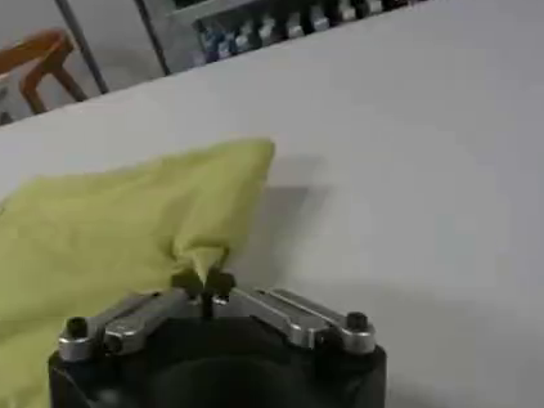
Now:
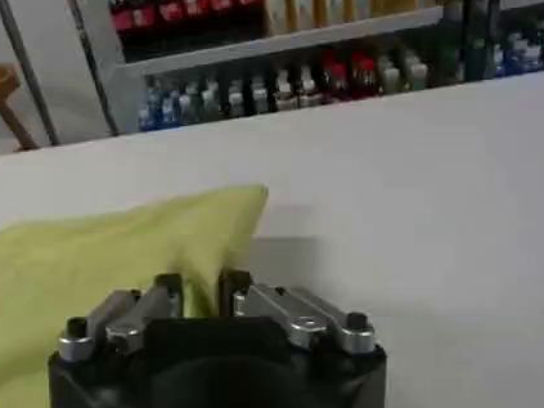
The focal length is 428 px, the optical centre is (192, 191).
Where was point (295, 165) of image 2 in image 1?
[390, 70]
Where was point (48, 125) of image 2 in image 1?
[101, 85]
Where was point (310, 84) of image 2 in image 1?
[377, 5]
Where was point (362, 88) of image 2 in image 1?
hidden
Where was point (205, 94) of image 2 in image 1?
[262, 32]
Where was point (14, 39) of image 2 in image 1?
[62, 3]
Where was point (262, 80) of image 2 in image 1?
[322, 9]
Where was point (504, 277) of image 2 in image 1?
out of view
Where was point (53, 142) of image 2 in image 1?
hidden
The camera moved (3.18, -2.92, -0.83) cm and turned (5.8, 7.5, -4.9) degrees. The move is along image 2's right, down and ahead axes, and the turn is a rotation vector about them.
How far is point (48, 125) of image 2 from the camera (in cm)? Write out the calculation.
Same point in image 1: (101, 85)
Lens distortion: small
With the camera's turn undone = (101, 85) rotated by (-5.8, -7.5, 4.9) degrees = (51, 117)
Disparity in y = 117 - 125 = -8 px, too small to triangulate
Depth by eye: about 207.7 cm
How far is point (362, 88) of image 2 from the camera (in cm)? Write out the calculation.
Same point in image 1: hidden, so can't triangulate
Depth by eye: about 117.7 cm
